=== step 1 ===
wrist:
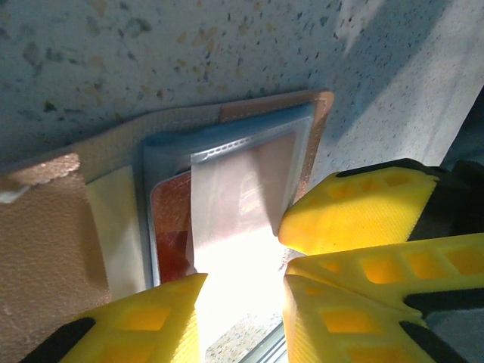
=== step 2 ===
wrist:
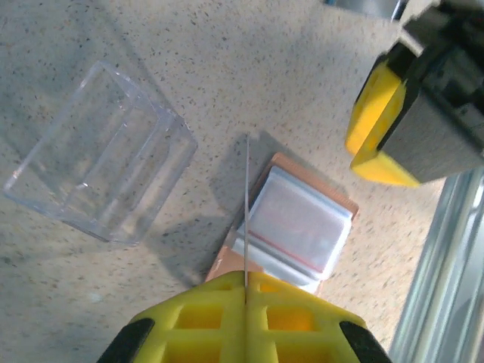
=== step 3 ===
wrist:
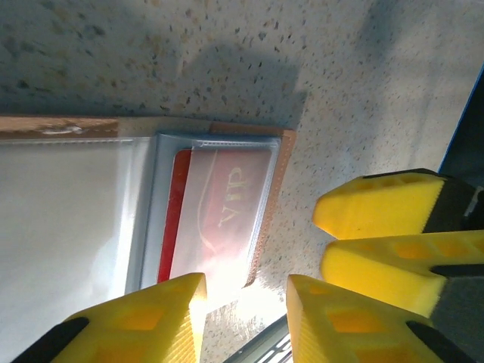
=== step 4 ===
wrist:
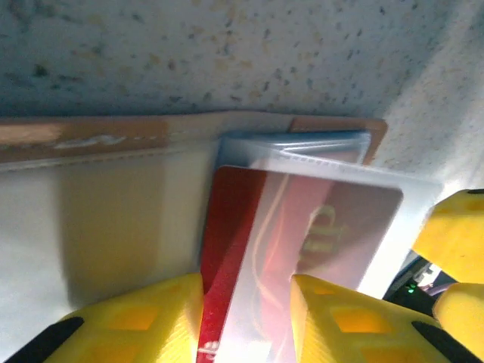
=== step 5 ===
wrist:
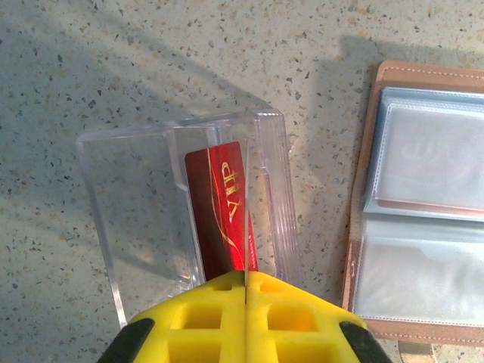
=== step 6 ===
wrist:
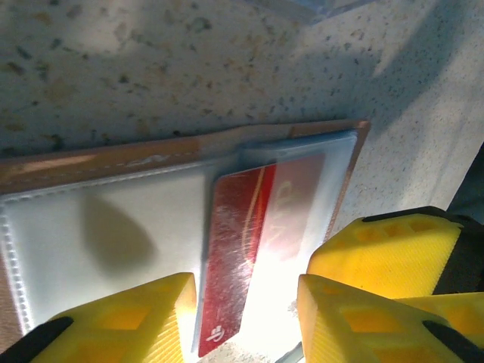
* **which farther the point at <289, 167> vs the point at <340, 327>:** the point at <289, 167>
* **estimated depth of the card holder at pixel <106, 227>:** 0.073 metres
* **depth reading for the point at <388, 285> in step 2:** 0.304 metres
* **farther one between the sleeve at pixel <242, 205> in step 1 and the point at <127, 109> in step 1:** the sleeve at pixel <242, 205> in step 1
